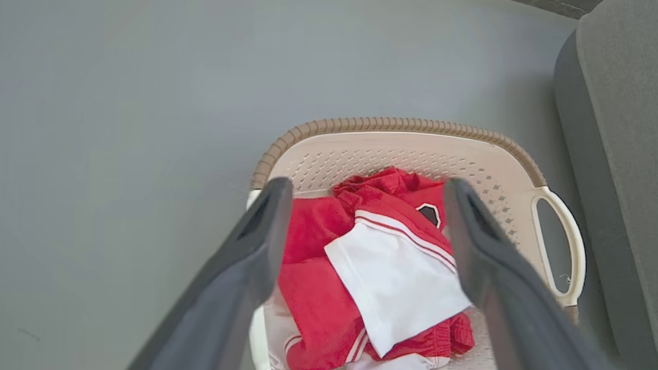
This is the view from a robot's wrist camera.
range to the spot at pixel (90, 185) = 34.2 centimetres.
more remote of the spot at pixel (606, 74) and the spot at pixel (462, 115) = The spot at pixel (462, 115).
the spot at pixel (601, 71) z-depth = 43.5 centimetres.
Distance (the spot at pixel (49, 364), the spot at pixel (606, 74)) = 62.6 centimetres.
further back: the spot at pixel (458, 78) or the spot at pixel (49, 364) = The spot at pixel (458, 78).
